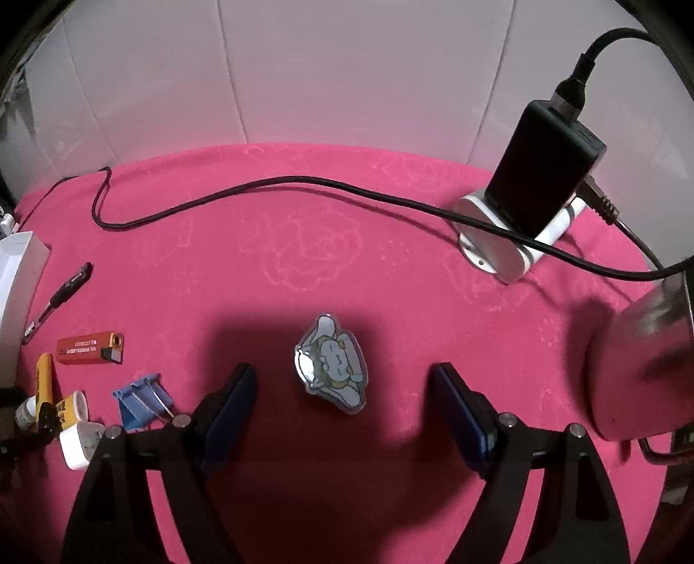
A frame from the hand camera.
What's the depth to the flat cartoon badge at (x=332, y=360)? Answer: ~10.7 centimeters
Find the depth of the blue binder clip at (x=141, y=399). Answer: ~9.0 centimeters
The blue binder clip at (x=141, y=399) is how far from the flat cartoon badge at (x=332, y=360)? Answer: ~9.4 centimeters
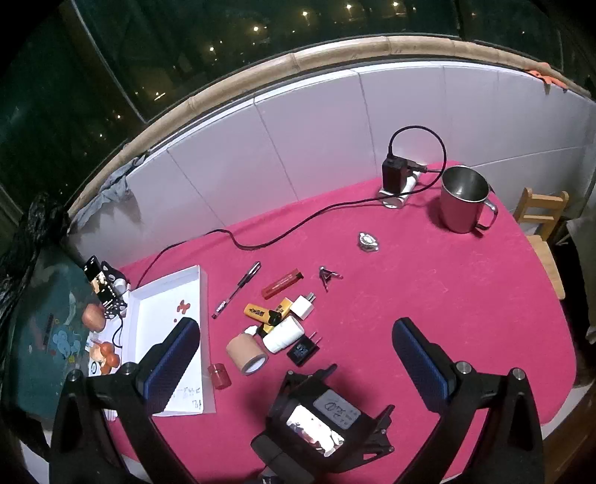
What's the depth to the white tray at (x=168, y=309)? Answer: ~46.8 centimeters
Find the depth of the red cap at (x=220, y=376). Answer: ~33.8 centimeters
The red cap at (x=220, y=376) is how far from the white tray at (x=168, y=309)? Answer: ~22.8 centimeters
